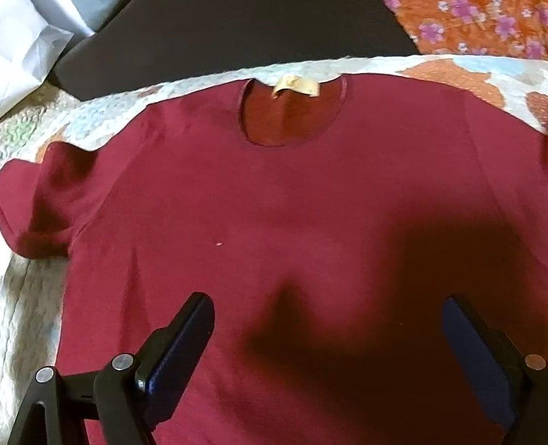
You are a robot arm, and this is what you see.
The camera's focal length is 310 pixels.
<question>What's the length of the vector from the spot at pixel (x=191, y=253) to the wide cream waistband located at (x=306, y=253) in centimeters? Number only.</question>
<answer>not in this picture</answer>
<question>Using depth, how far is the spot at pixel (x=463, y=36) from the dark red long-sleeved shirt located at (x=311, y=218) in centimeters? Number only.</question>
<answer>30.3</answer>
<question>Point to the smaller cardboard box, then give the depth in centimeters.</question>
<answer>smaller cardboard box not visible</answer>
